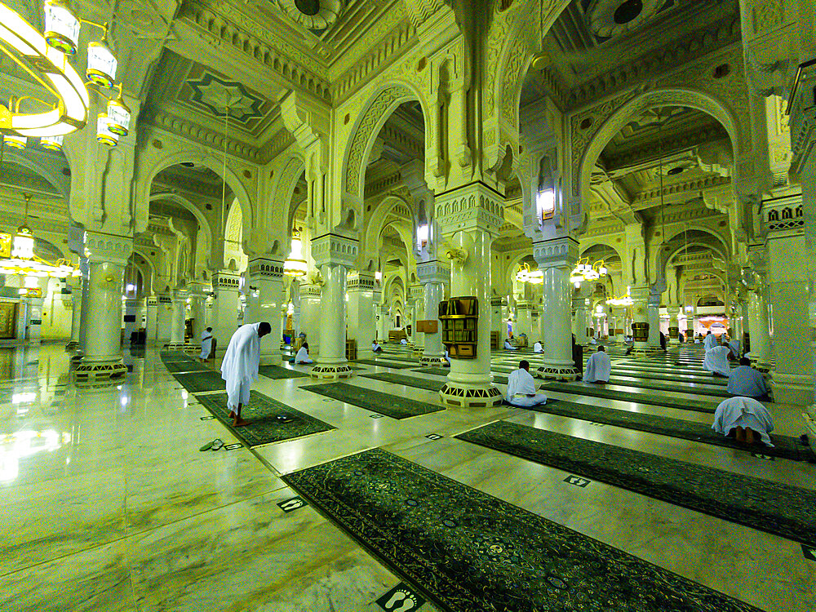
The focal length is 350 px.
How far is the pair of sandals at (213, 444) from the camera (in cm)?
294.9
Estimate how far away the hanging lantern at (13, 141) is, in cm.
453.9
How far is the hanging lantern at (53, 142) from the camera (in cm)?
462.1
